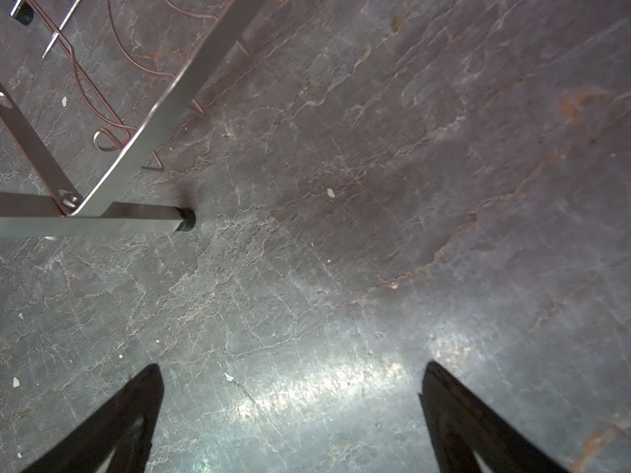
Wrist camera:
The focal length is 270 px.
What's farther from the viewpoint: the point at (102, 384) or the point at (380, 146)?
The point at (102, 384).
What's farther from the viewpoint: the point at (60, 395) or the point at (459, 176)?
The point at (60, 395).
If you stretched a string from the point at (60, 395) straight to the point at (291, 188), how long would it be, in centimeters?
26.2cm.
